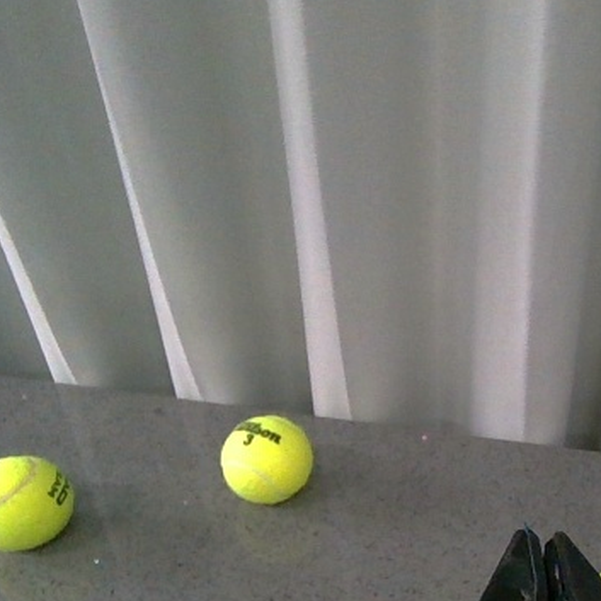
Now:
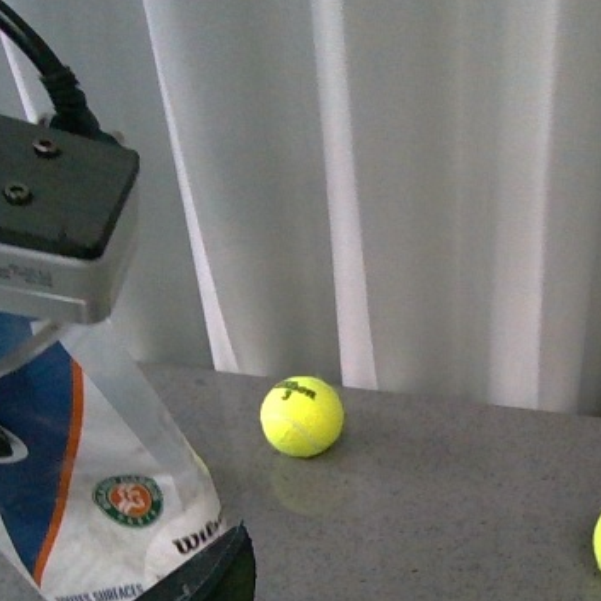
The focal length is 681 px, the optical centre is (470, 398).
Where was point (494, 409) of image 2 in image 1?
[477, 442]
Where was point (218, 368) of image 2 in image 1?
[179, 395]
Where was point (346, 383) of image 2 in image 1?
[317, 413]
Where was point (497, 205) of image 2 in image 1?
[479, 225]
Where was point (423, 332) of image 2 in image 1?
[399, 359]
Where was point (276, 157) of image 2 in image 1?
[234, 169]
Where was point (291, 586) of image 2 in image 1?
out of view
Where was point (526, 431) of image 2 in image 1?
[512, 467]
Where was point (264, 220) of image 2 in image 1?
[223, 238]
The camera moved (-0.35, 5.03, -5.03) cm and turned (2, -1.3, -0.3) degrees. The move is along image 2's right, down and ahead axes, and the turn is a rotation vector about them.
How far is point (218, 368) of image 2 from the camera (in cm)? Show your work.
In image 1: (179, 395)
Lens distortion: small
With the camera's turn undone = (179, 395) rotated by (-2, 1.3, 0.3) degrees = (197, 417)
Parallax in y = 417 - 368 = 49 px
Pixels from centre = 417 - 398 = 19 px
Depth = (focal length * move down - pixels from centre * move ahead) / parallax = (681 * 5.03 - 19 * (-5.03)) / 49 = (3425.43 - (-95.57)) / 49 = 3521 / 49 = 71.9 cm
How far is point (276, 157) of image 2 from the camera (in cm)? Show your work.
In image 1: (234, 169)
Lens distortion: small
With the camera's turn undone = (234, 169) rotated by (-2, 1.3, 0.3) degrees = (255, 196)
Parallax in y = 196 - 157 = 39 px
Pixels from centre = 196 - 398 = -202 px
Depth = (focal length * move down - pixels from centre * move ahead) / parallax = (681 * 5.03 - (-202) * (-5.03)) / 39 = (3425.43 - 1016.06) / 39 = 2409.37 / 39 = 61.8 cm
